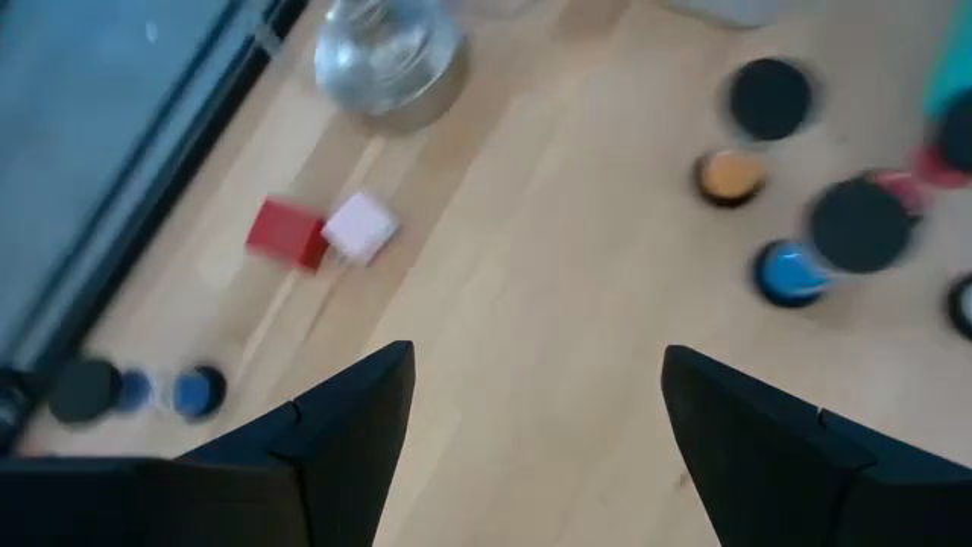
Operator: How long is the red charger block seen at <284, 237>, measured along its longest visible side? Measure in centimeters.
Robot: 6.1
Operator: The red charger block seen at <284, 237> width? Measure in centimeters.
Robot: 4.3
